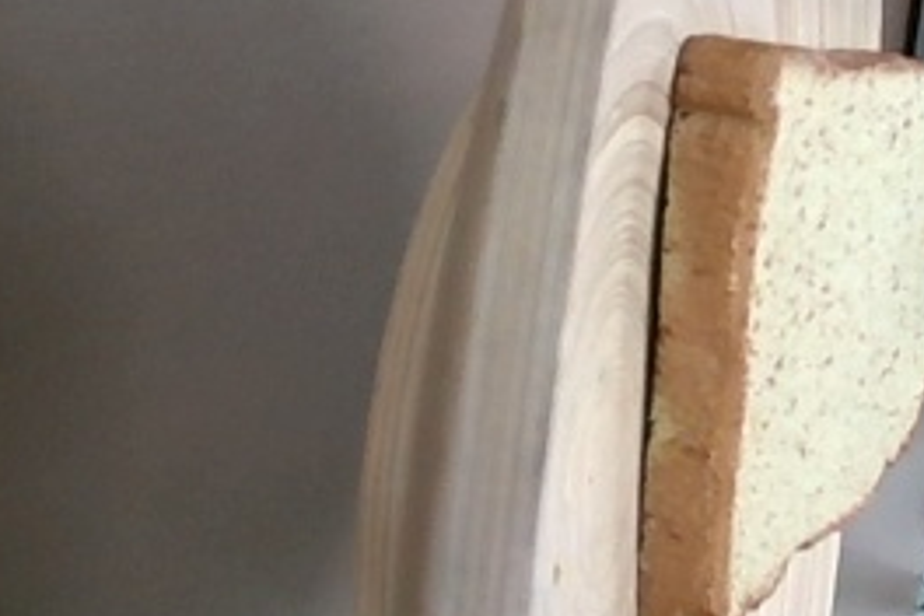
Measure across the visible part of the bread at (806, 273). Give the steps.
Real size ≈ 9.5 cm
Opposite edges: (786, 563), (822, 53)
Size in pixels = √((822 - 786)² + (563 - 53)²) = 511 px
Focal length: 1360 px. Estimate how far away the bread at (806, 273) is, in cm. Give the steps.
Depth = focal length · real size / size in pixels = 1360 · 9.5 / 511 = 25.3 cm
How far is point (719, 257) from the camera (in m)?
0.21
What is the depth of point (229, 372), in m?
0.37
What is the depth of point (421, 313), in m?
0.15
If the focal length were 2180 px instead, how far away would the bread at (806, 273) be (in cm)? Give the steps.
Depth = focal length · real size / size in pixels = 2180 · 9.5 / 511 = 40.5 cm
